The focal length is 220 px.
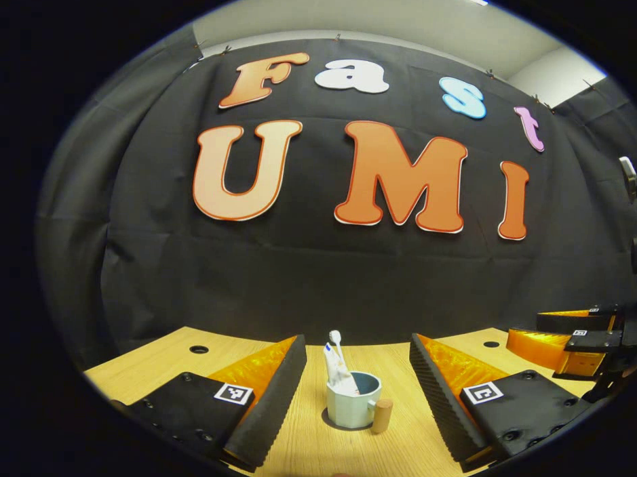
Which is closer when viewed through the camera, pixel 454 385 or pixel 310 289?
pixel 454 385

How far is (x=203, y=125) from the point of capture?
0.567 metres

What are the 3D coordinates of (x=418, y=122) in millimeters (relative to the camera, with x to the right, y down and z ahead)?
(283, -411, 522)

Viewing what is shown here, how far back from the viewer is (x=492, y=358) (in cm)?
35.7

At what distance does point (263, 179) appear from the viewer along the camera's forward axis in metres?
0.538

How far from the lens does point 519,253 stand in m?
0.528

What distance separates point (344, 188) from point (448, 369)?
507mm

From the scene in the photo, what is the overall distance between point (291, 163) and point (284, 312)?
451 mm

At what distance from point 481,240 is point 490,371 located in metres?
0.644

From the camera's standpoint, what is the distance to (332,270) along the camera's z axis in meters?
0.554

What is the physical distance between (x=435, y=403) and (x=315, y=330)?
55.3 cm

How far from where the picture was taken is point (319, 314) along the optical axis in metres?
0.564

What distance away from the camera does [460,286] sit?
54.9 cm

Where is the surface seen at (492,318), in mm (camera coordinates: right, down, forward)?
(619, 334, 546)

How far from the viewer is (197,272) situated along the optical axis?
56.4 cm

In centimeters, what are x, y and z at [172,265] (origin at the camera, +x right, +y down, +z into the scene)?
(-46.5, 8.7, 56.7)

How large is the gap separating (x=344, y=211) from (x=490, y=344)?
2.162 feet

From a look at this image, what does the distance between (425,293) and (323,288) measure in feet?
0.977

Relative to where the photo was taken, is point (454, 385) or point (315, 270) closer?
point (454, 385)

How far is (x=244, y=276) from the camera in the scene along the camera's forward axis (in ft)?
1.834
